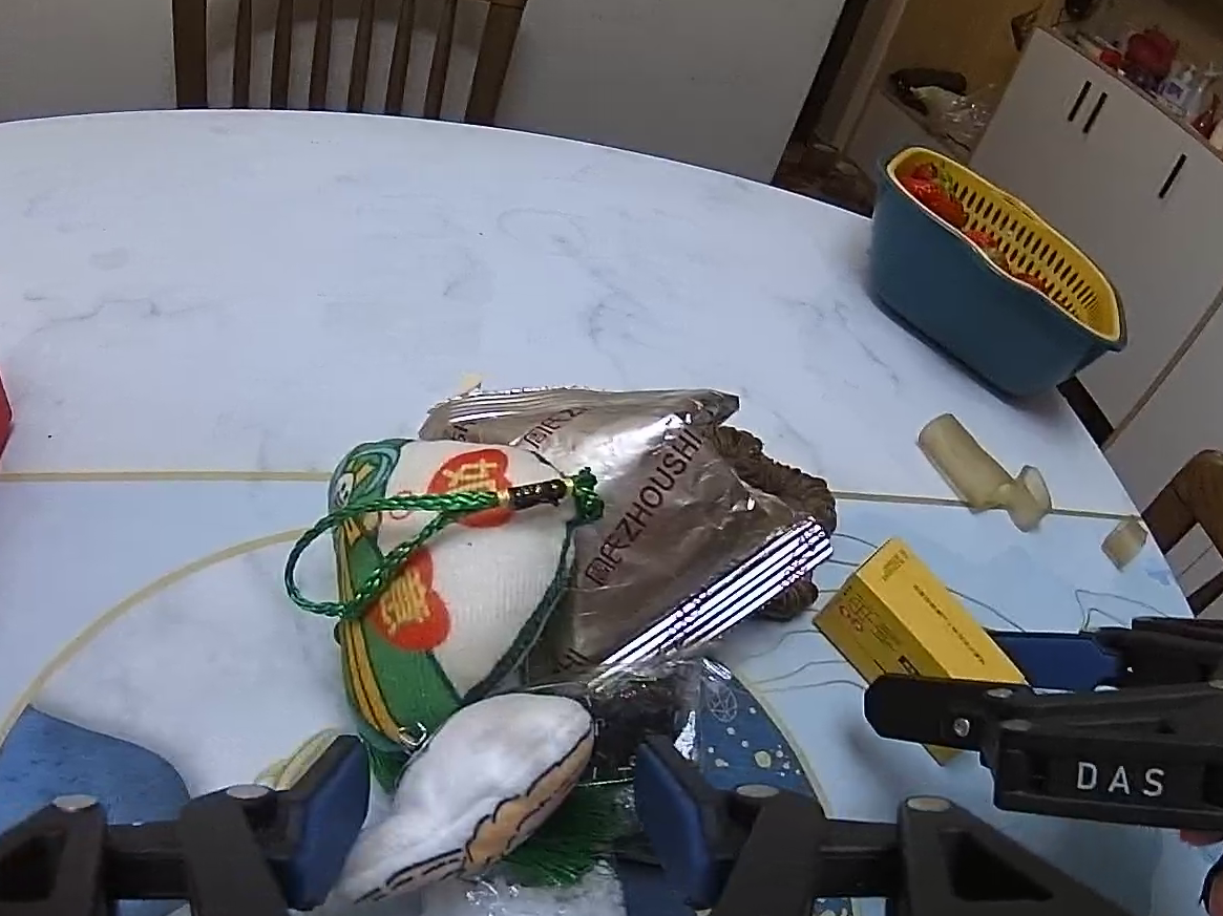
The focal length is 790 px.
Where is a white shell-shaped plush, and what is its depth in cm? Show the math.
Pixel: (507, 759)
Edges: (415, 757), (511, 849)
Apparent size = √((511 - 415)² + (849 - 757)²) = 133 px
True size ≈ 2.3 cm
Depth = focal length × true size / apparent size = 790 × 2.3 / 133 = 13.7 cm
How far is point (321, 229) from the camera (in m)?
0.34
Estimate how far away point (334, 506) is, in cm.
18.8
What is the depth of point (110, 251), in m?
0.30
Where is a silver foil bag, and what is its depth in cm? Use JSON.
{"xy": [681, 517], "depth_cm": 19.5}
